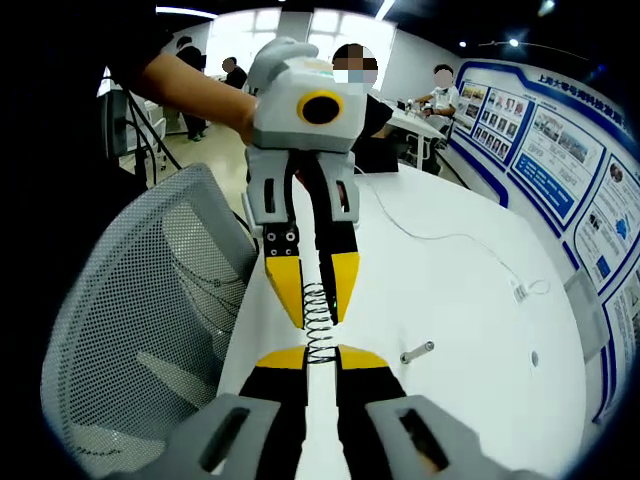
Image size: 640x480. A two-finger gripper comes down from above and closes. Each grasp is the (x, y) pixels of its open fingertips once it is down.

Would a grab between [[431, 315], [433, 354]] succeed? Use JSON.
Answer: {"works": false, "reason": "misses"}

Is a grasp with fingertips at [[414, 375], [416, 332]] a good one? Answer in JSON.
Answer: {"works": true}

